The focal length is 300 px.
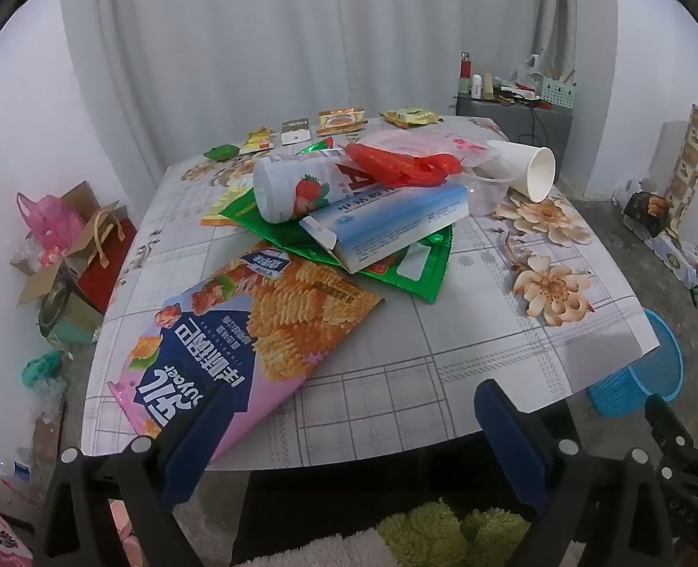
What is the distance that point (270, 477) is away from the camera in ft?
0.565

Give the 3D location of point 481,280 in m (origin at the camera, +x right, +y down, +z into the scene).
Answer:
(0.116, -0.004, 0.245)

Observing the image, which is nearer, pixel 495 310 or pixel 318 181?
pixel 495 310

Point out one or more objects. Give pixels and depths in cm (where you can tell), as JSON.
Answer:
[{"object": "blue-white box", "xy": [389, 223], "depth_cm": 22.9}, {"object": "white paper cup", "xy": [530, 171]}, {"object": "large chip bag", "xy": [255, 325], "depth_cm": 22.1}, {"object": "strawberry bottle", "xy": [298, 185], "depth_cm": 24.8}, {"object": "flowered table", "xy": [399, 403], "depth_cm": 18.2}, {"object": "green wrapper", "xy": [418, 267], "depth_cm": 24.5}]

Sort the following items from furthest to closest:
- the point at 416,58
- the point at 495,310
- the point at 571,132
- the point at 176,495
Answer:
1. the point at 571,132
2. the point at 416,58
3. the point at 495,310
4. the point at 176,495

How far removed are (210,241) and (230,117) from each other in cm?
94.5

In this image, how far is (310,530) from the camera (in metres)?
0.141

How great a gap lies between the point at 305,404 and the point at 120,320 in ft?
0.796

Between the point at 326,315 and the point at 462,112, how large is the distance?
1.159 metres

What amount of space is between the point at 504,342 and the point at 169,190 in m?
0.583

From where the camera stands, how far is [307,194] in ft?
0.838

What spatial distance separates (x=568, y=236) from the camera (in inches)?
10.54

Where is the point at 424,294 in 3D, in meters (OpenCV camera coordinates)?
(0.059, 0.008, 0.230)

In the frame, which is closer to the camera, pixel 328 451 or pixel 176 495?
pixel 176 495

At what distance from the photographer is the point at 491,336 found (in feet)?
0.677

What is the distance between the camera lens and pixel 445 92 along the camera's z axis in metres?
0.976

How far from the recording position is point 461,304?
0.230 m

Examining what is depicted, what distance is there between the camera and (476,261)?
0.854ft
